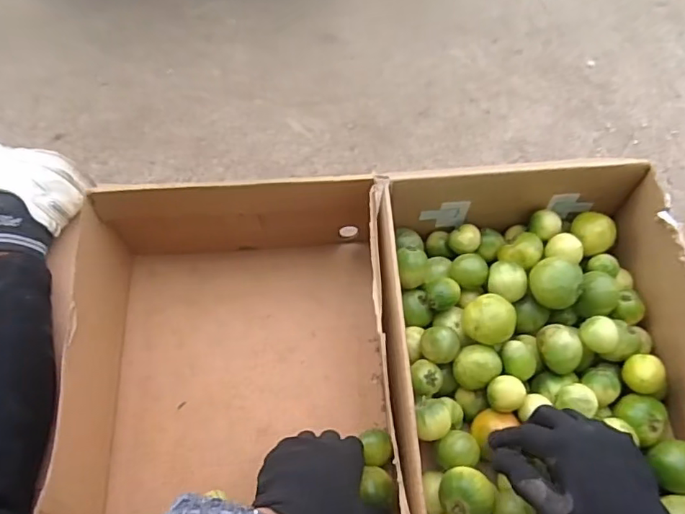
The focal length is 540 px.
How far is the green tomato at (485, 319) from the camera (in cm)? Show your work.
Edges: (461, 320), (516, 320)
Actual size: about 5.1 cm
Size in the image = 516 - 461 = 55 px
Depth = focal length * actual size / size in the image = 540 * 5.1 / 55 = 50.1 cm
